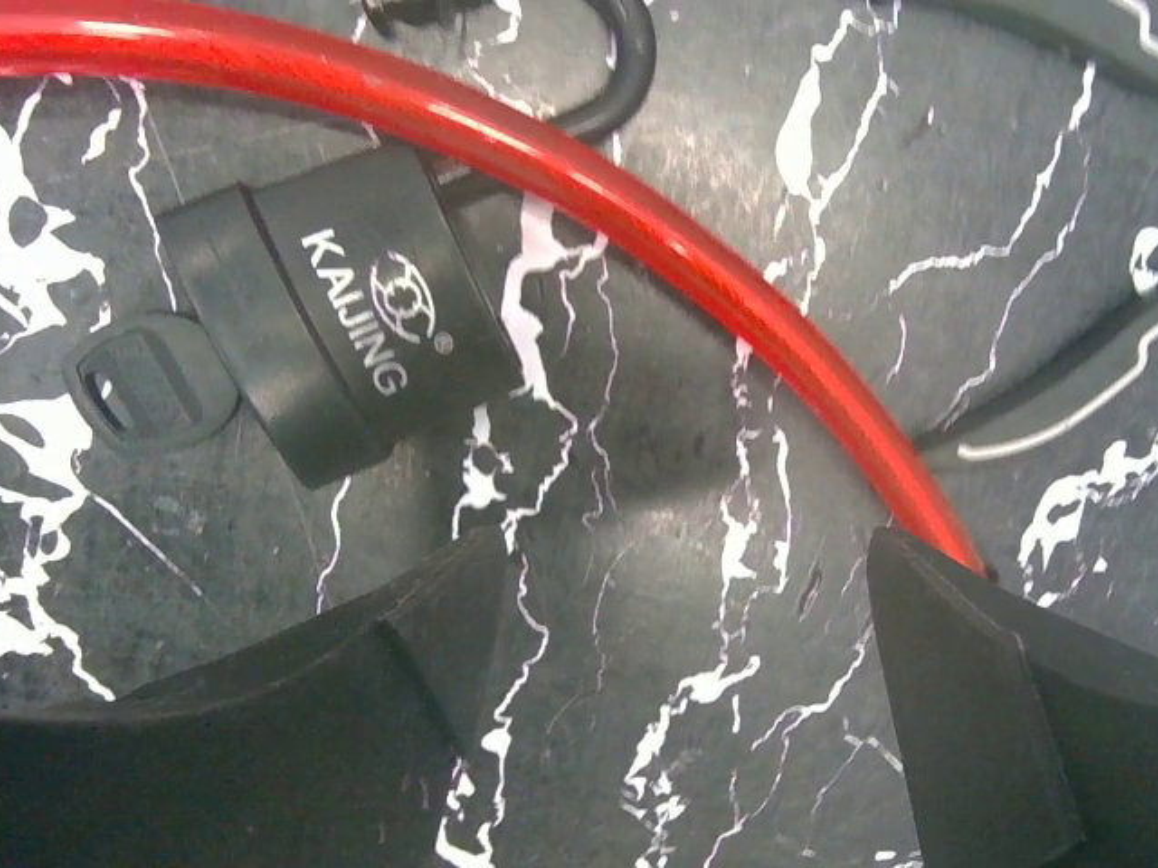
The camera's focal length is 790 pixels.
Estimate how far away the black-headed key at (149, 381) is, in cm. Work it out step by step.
True span ≈ 2.6 cm
Endpoints: (116, 320), (185, 447)
Span in pixels = sqrt((185 - 116)^2 + (447 - 320)^2) = 145 px
Distance = focal length * true span / span in pixels = 790 * 2.6 / 145 = 14.2 cm
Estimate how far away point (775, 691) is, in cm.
21.5
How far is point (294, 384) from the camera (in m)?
0.14
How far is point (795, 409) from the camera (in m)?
0.19
